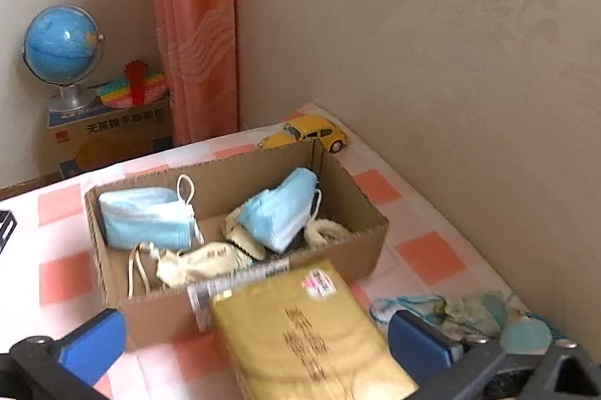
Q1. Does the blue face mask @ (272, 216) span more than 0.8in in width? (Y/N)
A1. Y

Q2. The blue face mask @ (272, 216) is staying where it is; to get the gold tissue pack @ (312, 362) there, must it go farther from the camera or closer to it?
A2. Farther

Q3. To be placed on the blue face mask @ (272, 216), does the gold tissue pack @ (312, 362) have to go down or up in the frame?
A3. Up

